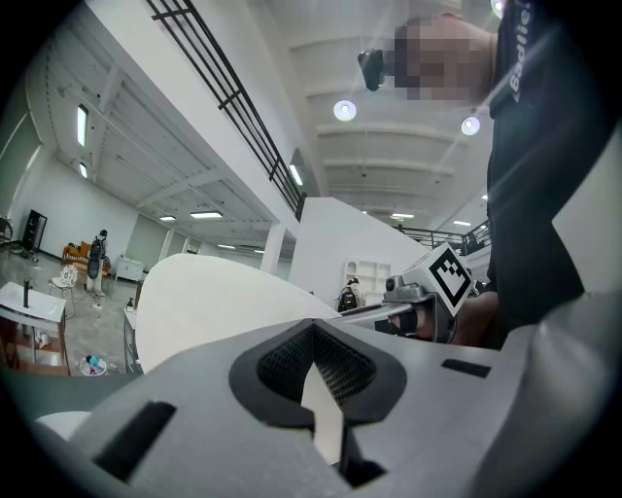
What's the distance from my viewpoint to the point at (367, 180)?
Answer: About 5.68 meters.
What's the straight distance from the point at (285, 219) over to the point at (282, 266)?
Answer: It comes to 2.56 meters.
How far off is the point at (406, 142) from whoever took this picture?
Answer: It's about 3.72 meters away.
Measure how far the point at (406, 142) and the point at (372, 158) are from each other.
Answer: I get 1.32 meters.
Estimate the distance from the camera to the point at (419, 195).
Answer: Roughly 5.68 meters.
